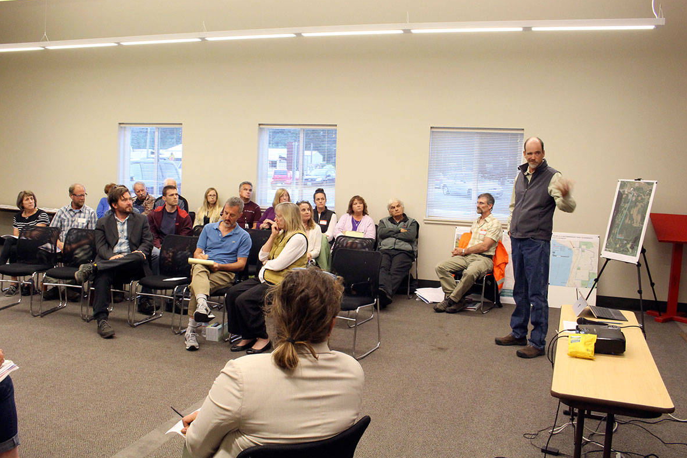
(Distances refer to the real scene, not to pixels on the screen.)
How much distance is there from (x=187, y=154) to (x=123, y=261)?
330 centimetres

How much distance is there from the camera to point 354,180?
7.20m

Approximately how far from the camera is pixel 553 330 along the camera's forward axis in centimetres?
529

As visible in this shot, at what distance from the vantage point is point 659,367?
425 cm

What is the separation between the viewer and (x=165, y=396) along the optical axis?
3.34 metres

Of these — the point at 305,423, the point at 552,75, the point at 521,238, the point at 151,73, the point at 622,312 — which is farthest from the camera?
the point at 151,73

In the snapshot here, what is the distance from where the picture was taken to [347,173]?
7.22 meters

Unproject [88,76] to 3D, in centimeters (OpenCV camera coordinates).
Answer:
(-407, -244, 827)

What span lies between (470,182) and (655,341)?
9.35 ft

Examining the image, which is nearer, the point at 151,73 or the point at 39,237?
the point at 39,237

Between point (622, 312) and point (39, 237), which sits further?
point (39, 237)

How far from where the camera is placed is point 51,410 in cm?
308

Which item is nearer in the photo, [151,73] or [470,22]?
[470,22]

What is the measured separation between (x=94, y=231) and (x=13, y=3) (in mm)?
5987

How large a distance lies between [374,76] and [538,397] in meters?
4.82

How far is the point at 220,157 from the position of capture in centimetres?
766

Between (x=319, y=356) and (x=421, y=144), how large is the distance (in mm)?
5785

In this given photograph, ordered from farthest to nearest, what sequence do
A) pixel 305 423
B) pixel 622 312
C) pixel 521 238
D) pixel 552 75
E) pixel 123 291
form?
1. pixel 552 75
2. pixel 123 291
3. pixel 521 238
4. pixel 622 312
5. pixel 305 423

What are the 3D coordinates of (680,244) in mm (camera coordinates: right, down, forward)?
(3779, 172, 5936)

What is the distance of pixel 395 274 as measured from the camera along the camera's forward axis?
6362 mm

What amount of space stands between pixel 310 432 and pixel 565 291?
221 inches

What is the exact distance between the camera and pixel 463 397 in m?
3.52

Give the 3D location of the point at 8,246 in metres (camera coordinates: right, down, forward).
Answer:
(-3.47, 0.18, 5.36)
